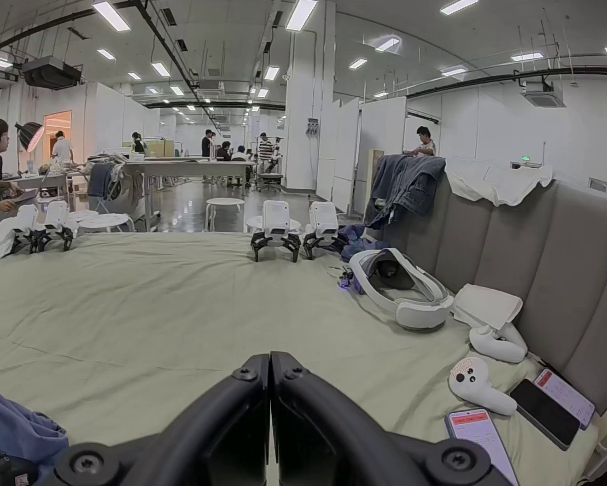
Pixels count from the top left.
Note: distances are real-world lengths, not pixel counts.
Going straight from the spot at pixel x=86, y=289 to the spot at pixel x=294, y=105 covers 6.06 metres.
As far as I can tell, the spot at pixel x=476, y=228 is 0.58 metres from the camera.
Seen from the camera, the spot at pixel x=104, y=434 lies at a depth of 0.20 metres.
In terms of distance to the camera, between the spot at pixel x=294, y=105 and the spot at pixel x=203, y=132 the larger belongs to the spot at pixel x=203, y=132.
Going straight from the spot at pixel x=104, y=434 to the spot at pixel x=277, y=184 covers 6.82 metres.
